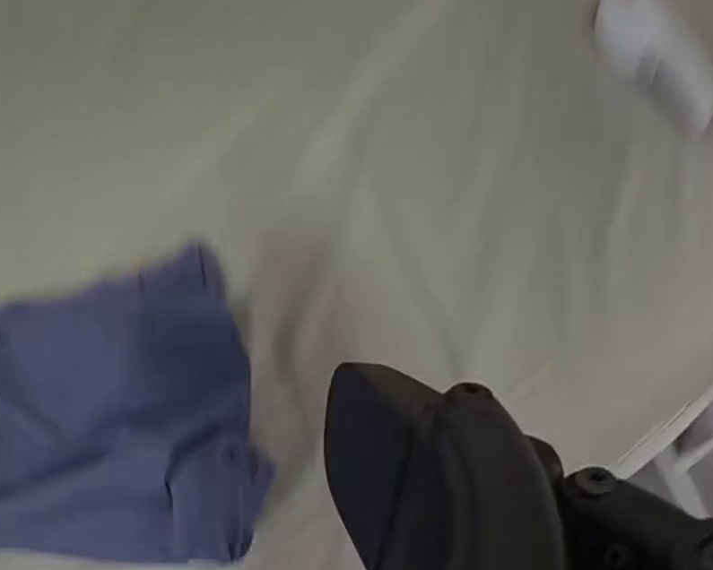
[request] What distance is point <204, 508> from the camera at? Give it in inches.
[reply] 8.7 in.
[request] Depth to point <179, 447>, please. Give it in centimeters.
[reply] 22.3 cm.
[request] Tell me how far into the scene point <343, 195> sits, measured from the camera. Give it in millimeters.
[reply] 339 mm.
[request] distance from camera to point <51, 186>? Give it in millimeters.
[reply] 332 mm.
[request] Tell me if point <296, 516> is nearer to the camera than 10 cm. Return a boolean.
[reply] False
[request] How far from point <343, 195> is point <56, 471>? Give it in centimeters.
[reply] 23.9 cm.
